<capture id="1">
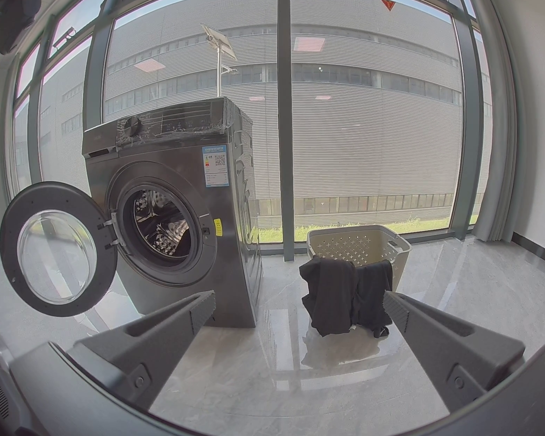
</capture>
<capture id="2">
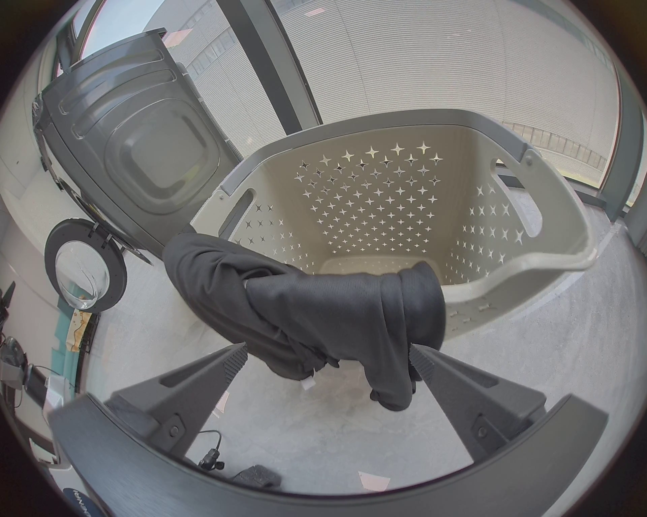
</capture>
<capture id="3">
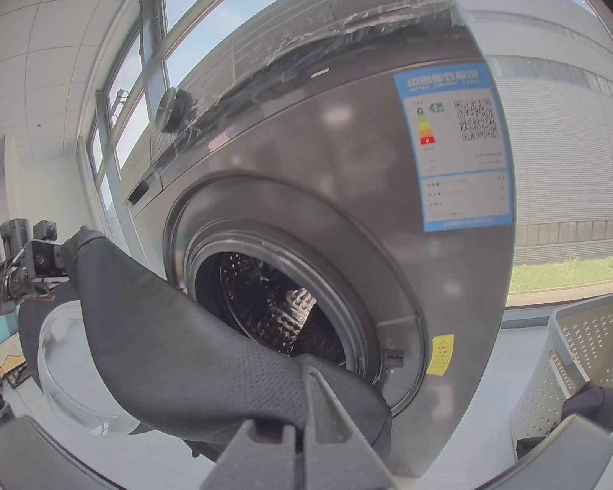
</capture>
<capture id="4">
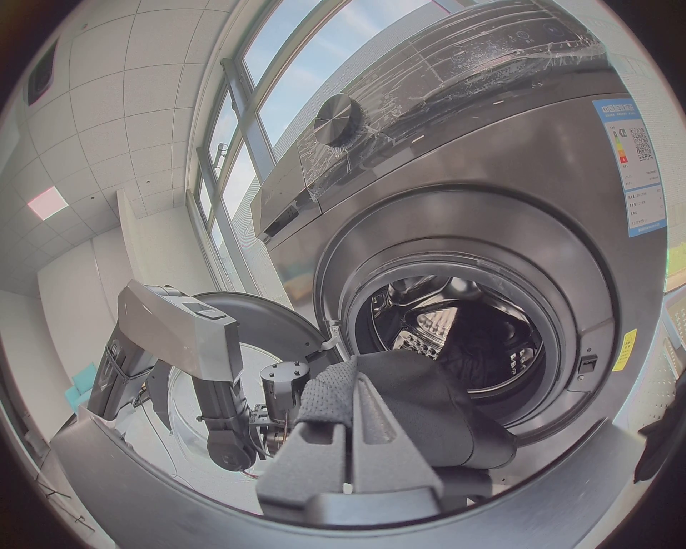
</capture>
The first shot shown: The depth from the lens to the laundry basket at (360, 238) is 78.5 cm.
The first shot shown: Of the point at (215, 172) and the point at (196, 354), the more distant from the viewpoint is the point at (196, 354).
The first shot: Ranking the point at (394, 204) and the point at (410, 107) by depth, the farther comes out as the point at (394, 204).
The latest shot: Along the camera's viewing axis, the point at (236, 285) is 304.1 cm out.
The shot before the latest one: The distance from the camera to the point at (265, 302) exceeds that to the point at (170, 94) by 44.2 cm.
